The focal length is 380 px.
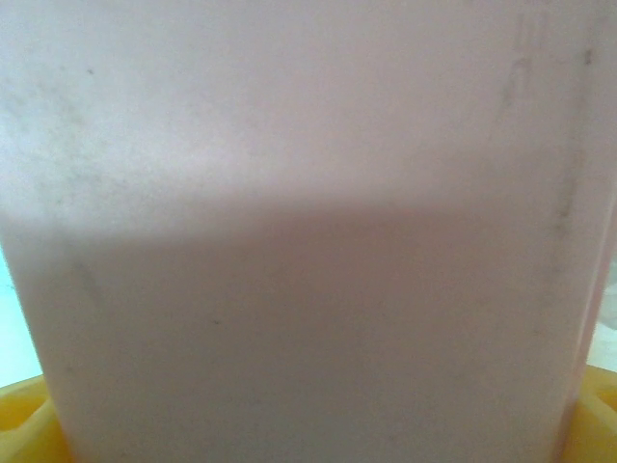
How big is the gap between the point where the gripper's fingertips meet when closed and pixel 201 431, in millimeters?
33

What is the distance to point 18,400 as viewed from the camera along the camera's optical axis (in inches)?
2.72

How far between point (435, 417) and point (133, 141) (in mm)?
66

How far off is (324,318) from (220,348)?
0.02 m

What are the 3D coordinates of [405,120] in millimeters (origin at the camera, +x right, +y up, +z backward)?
(13, 16, -51)

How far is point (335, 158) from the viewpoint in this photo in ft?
0.17

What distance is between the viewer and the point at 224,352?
2.45 inches

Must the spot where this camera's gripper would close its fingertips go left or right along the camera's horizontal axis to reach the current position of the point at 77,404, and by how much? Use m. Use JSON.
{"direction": "left", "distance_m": 0.042}

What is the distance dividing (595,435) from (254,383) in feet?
0.17

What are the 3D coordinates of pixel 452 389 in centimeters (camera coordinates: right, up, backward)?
(2.4, -2.6, -6.4)

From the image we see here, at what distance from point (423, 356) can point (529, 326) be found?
1.7cm

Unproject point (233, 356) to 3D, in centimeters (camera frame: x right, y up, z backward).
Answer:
(-1.2, -2.0, -6.3)

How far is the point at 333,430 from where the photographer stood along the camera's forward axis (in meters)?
0.07

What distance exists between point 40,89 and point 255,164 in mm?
30

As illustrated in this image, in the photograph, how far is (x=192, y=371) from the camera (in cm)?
6.3

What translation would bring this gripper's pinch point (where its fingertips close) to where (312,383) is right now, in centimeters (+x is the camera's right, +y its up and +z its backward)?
(-0.1, 0.9, 2.9)

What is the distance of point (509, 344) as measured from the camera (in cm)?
6.2

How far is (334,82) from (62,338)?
0.191 feet

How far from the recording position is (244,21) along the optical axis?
0.156ft

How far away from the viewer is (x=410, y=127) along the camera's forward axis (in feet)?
0.17

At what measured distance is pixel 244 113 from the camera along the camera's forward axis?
0.167ft
